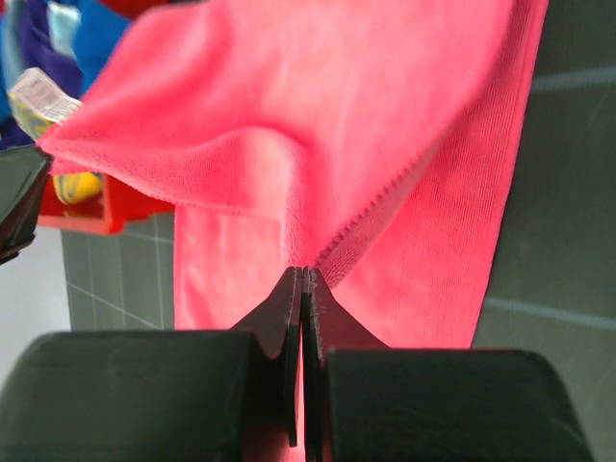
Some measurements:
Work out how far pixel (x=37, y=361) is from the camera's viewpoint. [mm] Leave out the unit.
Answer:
33
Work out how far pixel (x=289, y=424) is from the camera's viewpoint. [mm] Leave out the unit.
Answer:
68
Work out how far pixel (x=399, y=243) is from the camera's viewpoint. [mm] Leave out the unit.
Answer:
223
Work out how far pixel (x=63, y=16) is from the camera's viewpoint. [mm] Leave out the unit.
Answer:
317
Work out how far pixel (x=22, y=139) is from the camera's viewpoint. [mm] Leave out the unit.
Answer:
574
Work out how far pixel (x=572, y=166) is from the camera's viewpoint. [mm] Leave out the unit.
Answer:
167
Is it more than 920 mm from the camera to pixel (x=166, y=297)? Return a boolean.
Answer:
False
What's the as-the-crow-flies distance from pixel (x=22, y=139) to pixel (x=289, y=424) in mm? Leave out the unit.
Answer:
691
